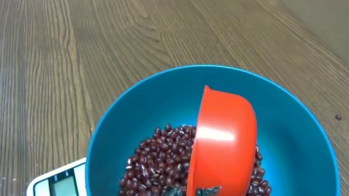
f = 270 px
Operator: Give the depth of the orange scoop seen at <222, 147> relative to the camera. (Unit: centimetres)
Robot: Approx. 11.6 centimetres
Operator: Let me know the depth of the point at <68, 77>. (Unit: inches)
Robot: Approx. 14.5 inches
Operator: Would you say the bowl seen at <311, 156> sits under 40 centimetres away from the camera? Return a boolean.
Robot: True
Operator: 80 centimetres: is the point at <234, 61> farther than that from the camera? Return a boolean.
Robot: False
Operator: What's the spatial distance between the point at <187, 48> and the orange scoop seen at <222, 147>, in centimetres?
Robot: Approx. 31.0 centimetres
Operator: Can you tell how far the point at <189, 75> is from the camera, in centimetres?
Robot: Approx. 23.5 centimetres
